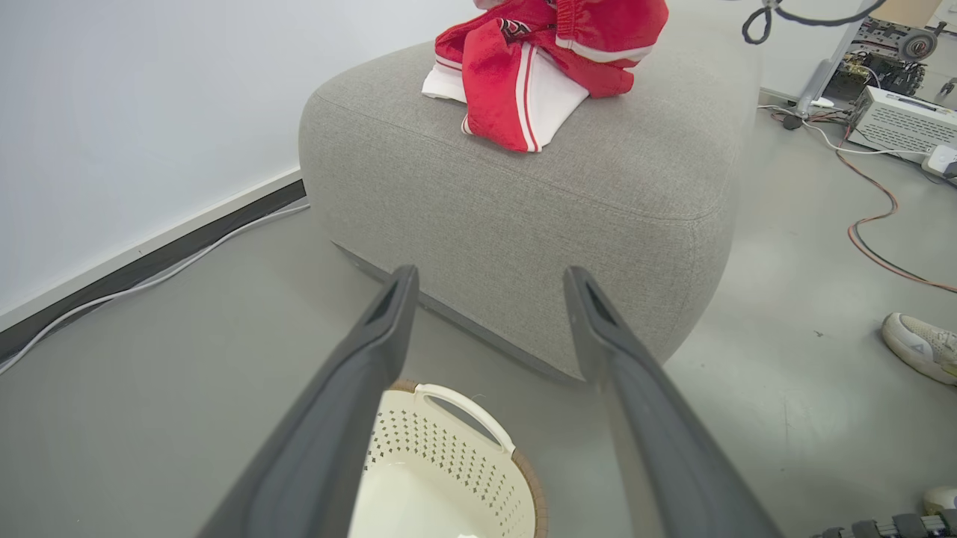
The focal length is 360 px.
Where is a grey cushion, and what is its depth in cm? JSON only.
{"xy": [613, 204], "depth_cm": 32.2}
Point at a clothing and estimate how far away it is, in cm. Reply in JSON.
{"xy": [540, 54], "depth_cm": 38.6}
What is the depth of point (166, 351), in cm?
51.8
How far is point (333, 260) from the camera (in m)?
0.678
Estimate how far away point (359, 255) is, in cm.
53.3
